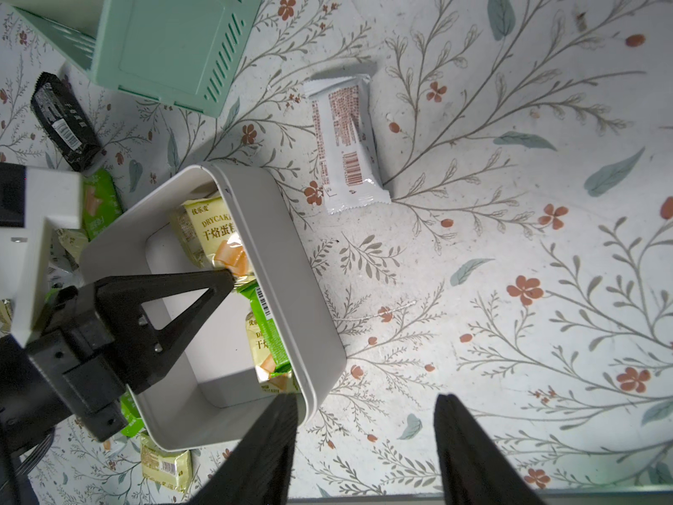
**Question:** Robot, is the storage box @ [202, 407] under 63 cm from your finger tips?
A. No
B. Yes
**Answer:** B.

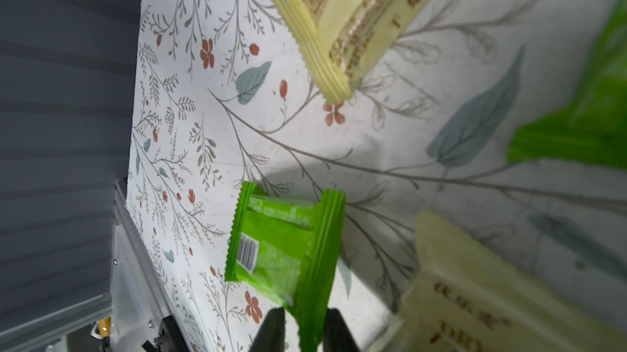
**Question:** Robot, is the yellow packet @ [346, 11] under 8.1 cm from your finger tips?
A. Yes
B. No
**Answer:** B.

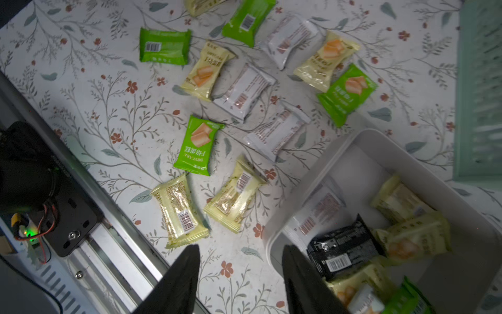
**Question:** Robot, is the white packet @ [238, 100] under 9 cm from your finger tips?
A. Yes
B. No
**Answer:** B.

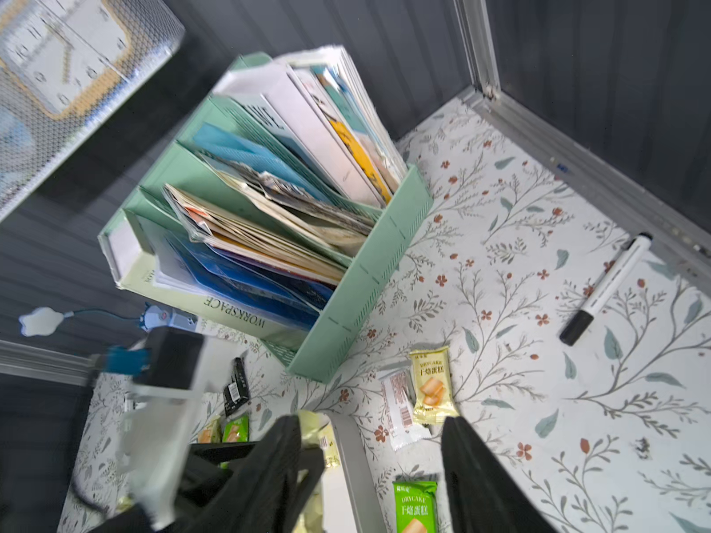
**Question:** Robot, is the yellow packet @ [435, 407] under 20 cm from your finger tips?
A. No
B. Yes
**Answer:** A.

